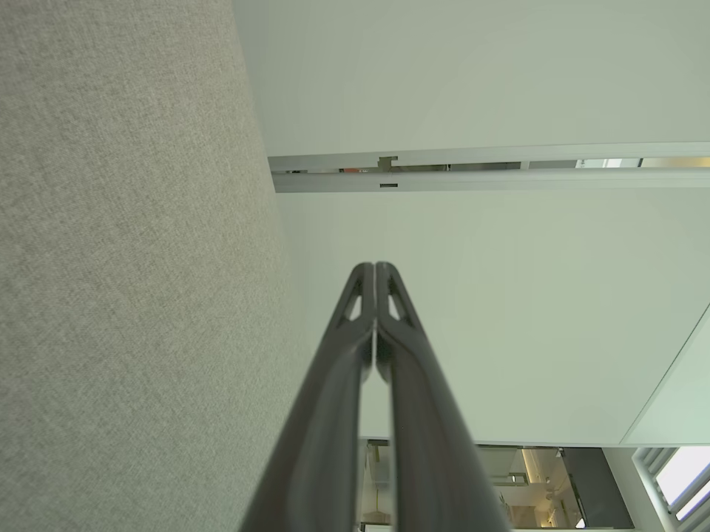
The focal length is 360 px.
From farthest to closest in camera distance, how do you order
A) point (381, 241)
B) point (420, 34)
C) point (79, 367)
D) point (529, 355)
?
point (529, 355), point (381, 241), point (420, 34), point (79, 367)

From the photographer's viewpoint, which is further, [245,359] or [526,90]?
[526,90]

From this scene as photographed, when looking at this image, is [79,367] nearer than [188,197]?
Yes

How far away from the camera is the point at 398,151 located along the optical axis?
654 millimetres

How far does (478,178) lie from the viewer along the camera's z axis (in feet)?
2.24

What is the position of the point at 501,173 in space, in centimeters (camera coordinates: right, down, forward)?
(28.5, -18.1, 68.0)

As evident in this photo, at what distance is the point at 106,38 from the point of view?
16.9 centimetres

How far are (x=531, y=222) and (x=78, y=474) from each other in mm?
766

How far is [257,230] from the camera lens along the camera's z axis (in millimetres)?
344

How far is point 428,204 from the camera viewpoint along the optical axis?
0.72 m

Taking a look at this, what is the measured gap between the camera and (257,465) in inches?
13.17

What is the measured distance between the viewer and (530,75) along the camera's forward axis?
56.6cm

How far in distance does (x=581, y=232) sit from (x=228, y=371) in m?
0.74

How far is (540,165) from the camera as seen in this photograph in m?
0.68

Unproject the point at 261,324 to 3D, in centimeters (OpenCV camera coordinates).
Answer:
(-8.9, 5.5, 35.0)

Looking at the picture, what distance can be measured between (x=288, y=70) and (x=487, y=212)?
45.6 centimetres

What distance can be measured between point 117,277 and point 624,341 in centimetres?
108.6

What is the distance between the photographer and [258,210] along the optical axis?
34.9cm

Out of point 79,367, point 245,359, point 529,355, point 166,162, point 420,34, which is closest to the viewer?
point 79,367

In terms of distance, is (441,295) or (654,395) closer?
(441,295)

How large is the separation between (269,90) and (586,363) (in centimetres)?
100.5

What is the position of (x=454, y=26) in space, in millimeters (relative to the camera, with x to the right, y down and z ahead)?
(155, -372, 533)

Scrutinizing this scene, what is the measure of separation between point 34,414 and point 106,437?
42 millimetres
